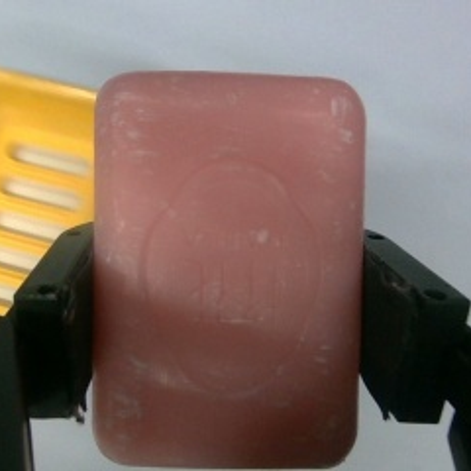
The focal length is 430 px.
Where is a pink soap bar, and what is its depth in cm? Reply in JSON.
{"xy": [230, 150], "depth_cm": 6.8}
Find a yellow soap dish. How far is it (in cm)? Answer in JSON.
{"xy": [0, 193], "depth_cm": 20.8}
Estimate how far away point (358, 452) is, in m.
0.20
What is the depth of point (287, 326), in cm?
7.0
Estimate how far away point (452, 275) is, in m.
0.21
